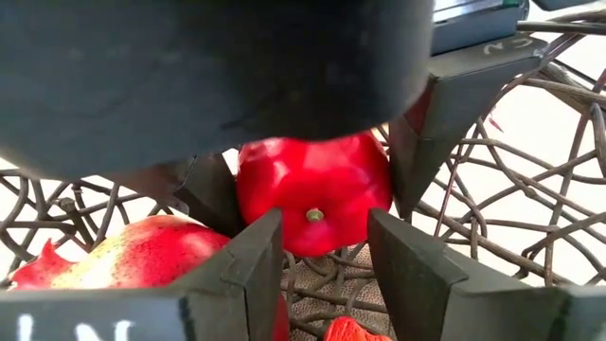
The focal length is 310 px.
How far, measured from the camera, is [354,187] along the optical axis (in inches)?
4.51

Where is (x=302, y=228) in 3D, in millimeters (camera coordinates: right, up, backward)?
(0, -24, -120)

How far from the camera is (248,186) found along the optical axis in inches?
4.74

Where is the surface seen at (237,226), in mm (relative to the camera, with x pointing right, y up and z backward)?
(-28, -25, -131)

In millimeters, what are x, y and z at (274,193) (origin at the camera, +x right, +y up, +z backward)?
(-11, -10, -115)

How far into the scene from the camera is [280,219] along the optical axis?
0.094 m

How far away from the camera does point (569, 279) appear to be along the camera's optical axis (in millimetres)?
153

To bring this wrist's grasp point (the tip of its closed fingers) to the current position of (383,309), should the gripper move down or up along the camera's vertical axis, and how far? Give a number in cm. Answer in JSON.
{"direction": "down", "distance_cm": 5.2}

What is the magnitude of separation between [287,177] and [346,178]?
0.071 ft

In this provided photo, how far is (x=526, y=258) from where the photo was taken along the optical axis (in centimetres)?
16.3

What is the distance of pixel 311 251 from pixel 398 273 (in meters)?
0.047

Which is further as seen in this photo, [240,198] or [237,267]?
[240,198]

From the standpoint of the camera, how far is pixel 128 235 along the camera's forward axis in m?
0.103

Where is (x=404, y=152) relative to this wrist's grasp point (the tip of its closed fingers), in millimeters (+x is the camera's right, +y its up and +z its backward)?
(27, 24, -4)

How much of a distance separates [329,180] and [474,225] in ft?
0.366

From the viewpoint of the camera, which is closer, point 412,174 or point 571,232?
point 412,174

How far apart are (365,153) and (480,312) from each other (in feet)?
0.240

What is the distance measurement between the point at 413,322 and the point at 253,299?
0.133 ft

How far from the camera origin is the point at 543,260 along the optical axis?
0.161 metres

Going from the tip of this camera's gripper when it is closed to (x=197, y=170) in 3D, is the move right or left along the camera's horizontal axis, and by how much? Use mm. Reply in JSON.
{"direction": "left", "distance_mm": 49}

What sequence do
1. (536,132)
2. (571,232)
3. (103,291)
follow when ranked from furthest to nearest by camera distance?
1. (536,132)
2. (571,232)
3. (103,291)

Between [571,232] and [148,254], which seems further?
[571,232]

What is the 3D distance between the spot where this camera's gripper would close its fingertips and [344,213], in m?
0.011

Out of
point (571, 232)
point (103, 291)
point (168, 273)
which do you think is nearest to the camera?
point (103, 291)

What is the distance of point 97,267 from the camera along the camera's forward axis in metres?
0.093

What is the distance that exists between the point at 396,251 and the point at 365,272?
96mm

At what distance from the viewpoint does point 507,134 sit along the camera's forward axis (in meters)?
0.239
